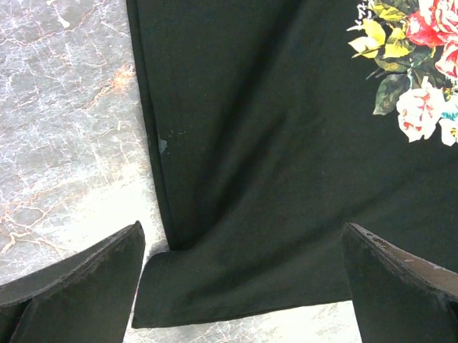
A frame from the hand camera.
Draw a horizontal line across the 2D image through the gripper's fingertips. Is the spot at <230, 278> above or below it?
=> below
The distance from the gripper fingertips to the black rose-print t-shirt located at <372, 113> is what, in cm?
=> 22 centimetres
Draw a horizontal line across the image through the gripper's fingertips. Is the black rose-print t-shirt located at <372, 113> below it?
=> no
